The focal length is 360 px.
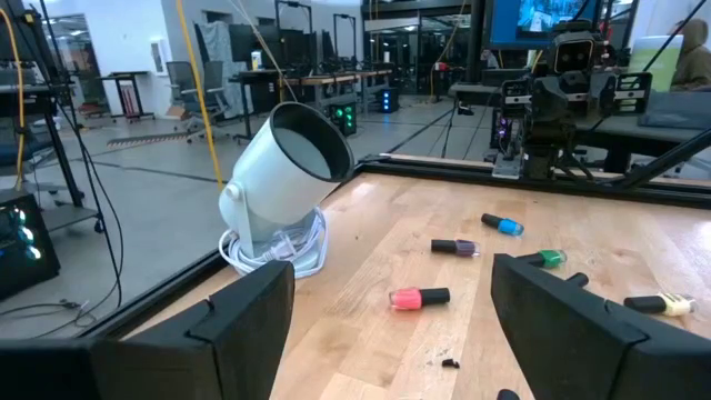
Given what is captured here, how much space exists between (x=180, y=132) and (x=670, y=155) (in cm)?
556.8

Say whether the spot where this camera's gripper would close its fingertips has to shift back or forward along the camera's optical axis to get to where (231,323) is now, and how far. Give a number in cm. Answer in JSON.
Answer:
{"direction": "back", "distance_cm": 4.5}

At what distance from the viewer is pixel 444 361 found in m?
0.306

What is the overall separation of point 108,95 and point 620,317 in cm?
694.4

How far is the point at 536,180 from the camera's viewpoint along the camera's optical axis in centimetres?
68.9

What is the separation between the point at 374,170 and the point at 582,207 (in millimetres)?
408

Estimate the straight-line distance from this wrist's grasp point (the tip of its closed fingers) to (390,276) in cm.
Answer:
32.7

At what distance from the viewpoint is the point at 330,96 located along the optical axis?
523.7cm

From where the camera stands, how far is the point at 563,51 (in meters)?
0.508

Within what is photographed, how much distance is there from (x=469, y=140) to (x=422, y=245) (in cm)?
408.9

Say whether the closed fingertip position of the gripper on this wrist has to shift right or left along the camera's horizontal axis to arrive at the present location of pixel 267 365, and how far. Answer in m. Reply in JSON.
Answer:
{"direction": "left", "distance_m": 0.031}

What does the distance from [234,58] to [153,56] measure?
6.428 ft

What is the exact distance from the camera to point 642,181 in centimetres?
61.5

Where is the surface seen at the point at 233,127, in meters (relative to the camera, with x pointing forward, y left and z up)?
(5.017, 1.739, 1.066)

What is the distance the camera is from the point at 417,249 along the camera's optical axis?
488 millimetres

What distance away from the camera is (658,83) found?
1034 mm

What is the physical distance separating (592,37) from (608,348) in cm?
58.3

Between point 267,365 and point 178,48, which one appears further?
point 178,48

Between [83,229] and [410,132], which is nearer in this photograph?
[83,229]

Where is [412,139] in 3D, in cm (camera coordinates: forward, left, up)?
(449.5, -67.7, 79.9)

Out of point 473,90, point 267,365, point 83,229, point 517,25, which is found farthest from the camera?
point 83,229

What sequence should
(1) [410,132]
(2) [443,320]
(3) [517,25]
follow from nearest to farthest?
1. (2) [443,320]
2. (3) [517,25]
3. (1) [410,132]

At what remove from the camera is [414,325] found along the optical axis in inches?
13.72

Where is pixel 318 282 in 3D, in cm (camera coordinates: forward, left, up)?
(41.9, 4.7, -9.2)

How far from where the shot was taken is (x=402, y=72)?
18.584 ft

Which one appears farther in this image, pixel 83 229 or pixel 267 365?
pixel 83 229

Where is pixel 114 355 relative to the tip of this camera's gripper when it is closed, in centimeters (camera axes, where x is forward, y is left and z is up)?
(-7.2, 3.6, 0.3)
